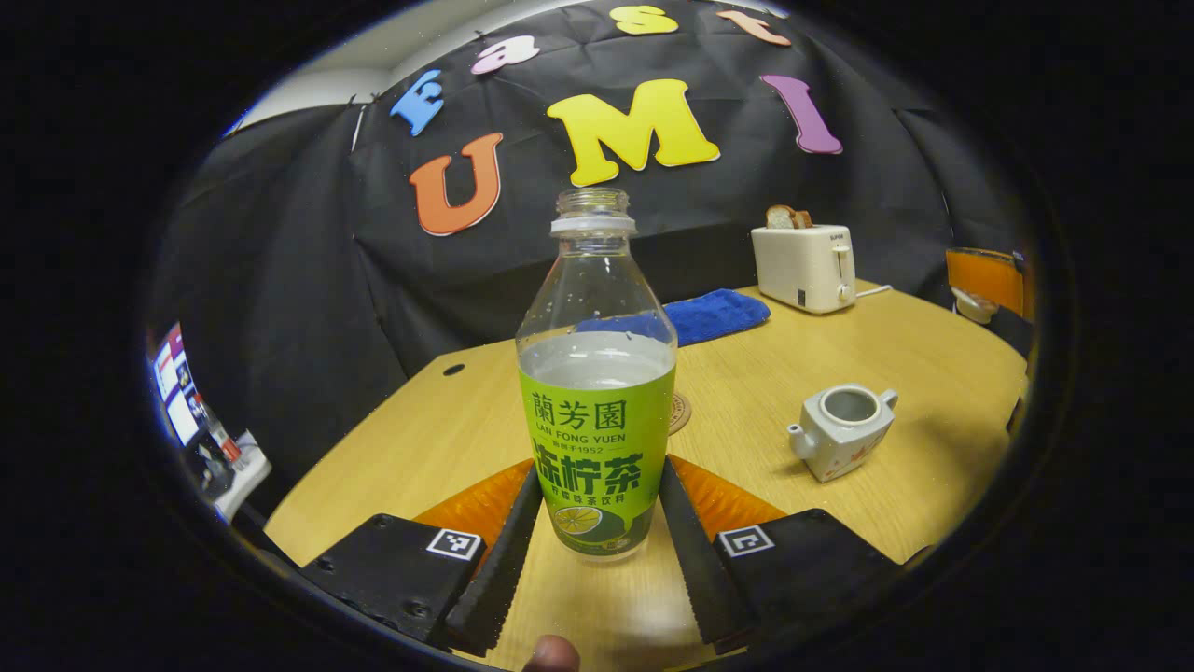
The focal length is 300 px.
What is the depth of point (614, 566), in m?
0.130
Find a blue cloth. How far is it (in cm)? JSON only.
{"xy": [719, 314], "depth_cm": 44.7}
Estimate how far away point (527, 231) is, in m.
0.590
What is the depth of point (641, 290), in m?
0.099
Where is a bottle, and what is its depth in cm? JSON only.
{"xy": [594, 342], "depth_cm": 9.2}
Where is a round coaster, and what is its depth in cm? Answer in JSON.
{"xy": [682, 407], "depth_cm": 27.5}
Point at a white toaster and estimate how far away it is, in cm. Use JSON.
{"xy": [802, 255], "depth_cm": 35.2}
